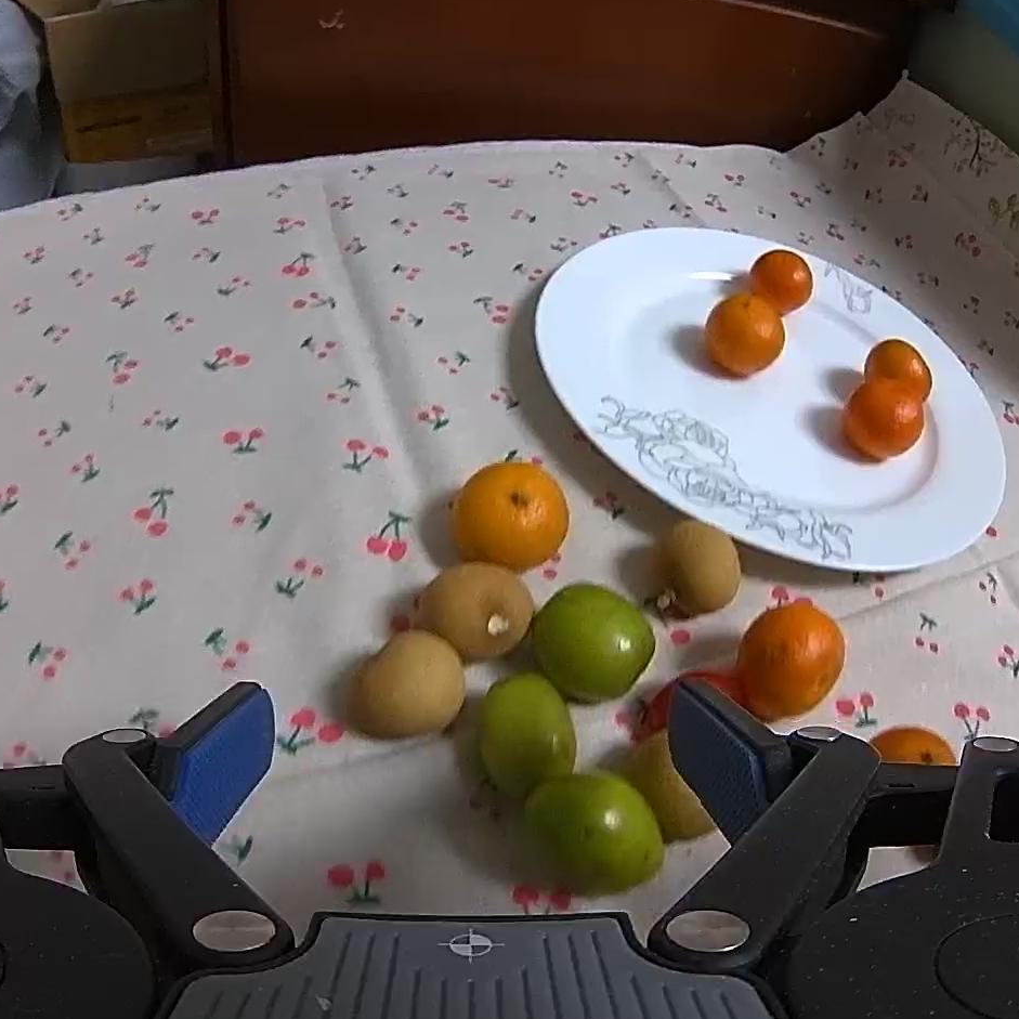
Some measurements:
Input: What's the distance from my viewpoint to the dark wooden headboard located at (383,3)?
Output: 39.3 cm
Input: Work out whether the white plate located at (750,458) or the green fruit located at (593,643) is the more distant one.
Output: The white plate
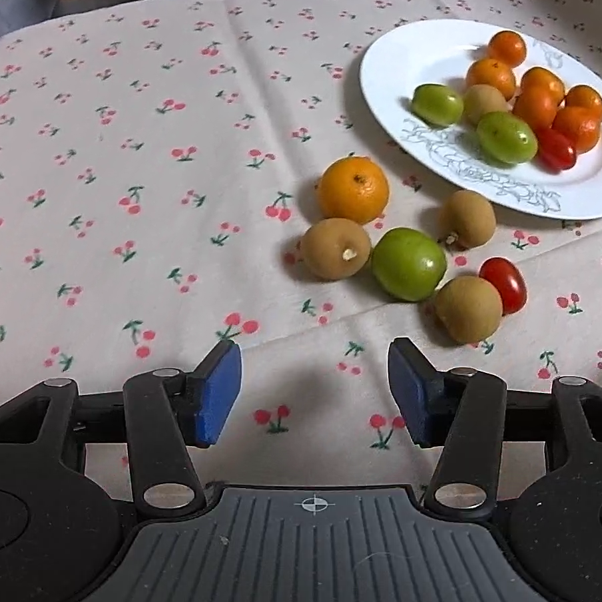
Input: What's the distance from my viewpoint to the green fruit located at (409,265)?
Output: 20.5 cm
